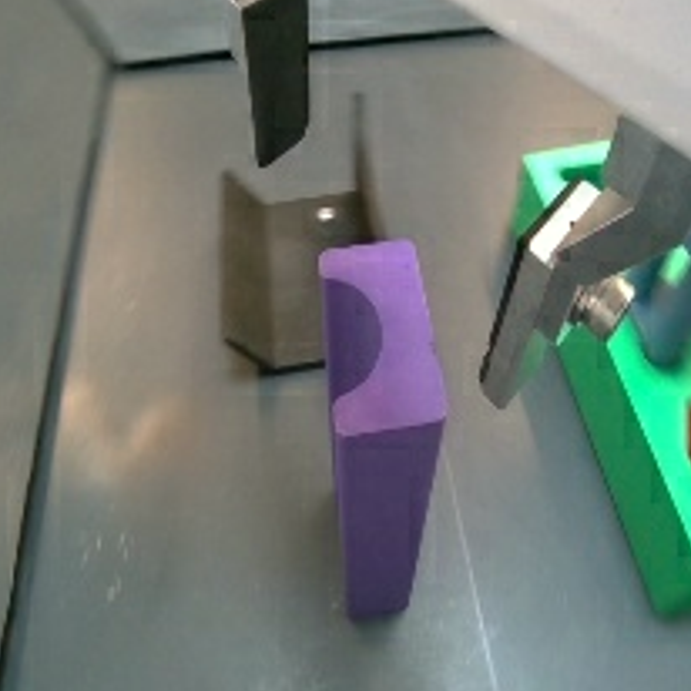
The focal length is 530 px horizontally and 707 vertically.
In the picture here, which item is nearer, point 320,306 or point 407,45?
point 320,306

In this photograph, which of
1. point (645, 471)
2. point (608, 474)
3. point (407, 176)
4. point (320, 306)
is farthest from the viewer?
point (407, 176)

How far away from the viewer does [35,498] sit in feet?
1.03

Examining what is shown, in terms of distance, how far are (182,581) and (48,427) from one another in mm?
124

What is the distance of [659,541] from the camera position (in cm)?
26.9

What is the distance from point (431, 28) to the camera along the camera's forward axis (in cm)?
52.6

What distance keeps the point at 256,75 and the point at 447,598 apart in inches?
8.93

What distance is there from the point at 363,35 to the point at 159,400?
0.34 metres

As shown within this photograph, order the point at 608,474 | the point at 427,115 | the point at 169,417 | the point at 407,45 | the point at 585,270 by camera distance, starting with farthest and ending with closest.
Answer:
the point at 407,45, the point at 427,115, the point at 169,417, the point at 608,474, the point at 585,270

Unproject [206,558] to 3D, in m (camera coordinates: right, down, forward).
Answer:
(-0.079, 0.090, 0.296)

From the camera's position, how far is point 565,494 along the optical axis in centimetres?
31.1

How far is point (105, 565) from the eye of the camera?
0.29 meters

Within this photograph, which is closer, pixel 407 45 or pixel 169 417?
pixel 169 417

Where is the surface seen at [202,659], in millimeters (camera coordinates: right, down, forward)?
(-74, 123, 272)

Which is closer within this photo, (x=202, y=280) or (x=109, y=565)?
(x=109, y=565)

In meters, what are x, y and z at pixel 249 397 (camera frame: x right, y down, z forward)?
(-0.062, 0.025, 0.344)

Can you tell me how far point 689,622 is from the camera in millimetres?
277

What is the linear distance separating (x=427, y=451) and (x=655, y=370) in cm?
18.6

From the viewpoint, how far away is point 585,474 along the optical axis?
1.038 feet

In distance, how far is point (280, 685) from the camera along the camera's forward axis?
266 millimetres

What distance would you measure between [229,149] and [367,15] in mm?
182

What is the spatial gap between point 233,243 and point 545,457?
0.23 m

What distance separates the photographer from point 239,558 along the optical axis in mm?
296
